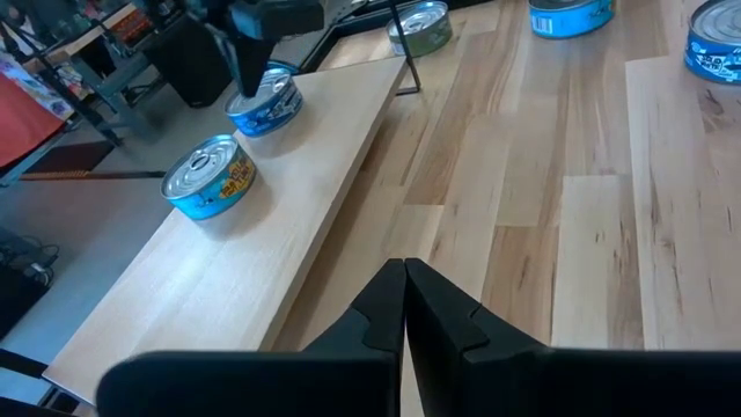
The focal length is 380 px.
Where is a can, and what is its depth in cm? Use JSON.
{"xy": [210, 178], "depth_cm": 33.2}
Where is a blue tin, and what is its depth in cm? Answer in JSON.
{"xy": [713, 38], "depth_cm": 27.5}
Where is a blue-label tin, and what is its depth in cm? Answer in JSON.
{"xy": [554, 22], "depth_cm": 39.2}
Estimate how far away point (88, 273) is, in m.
2.088
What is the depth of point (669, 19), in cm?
35.6
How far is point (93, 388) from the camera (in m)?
0.263
